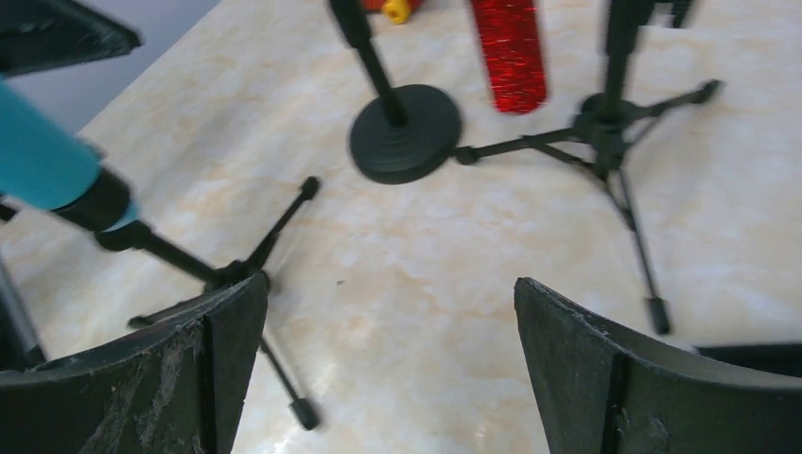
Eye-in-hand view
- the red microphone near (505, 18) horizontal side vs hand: right
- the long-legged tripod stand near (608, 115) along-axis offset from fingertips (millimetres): 122
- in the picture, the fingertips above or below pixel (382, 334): above
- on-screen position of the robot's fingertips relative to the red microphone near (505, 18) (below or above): below
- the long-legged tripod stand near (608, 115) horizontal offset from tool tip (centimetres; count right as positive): 12.5
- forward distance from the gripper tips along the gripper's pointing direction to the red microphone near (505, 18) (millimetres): 159
